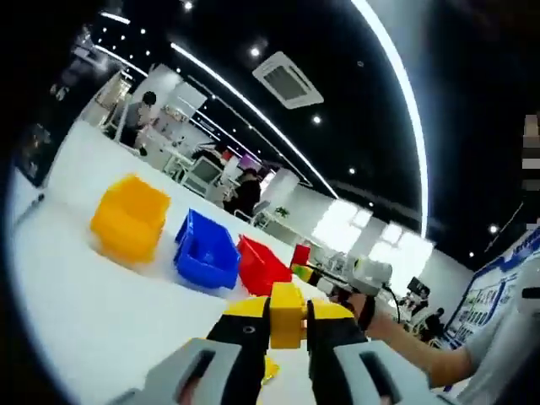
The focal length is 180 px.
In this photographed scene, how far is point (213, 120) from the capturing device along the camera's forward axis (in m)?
4.648

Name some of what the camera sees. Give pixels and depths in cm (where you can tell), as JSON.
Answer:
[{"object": "red block", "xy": [301, 254], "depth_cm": 35.6}, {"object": "yellow block", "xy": [285, 305], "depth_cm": 9.2}, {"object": "white table", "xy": [101, 304]}]

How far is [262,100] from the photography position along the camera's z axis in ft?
10.289

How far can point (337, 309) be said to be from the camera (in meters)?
0.087

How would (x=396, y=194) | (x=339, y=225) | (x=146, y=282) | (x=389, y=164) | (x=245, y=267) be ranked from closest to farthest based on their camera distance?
(x=146, y=282) → (x=245, y=267) → (x=389, y=164) → (x=396, y=194) → (x=339, y=225)

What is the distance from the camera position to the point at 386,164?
281.2cm

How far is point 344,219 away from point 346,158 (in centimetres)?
234.3

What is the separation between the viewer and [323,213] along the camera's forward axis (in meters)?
5.699

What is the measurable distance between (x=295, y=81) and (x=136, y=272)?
252.1 centimetres

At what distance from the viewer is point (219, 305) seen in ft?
0.882

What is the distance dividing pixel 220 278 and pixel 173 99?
4103 mm

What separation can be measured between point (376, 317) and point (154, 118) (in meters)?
4.181

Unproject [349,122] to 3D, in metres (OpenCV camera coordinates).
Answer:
(1.089, -1.563, 2.471)

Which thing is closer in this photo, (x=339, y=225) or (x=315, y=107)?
(x=315, y=107)

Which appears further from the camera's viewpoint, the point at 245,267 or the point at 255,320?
the point at 245,267

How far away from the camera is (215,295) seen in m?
0.285

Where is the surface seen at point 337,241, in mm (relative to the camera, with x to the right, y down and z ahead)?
(1637, 718, 5221)

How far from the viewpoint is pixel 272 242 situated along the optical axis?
3.654ft
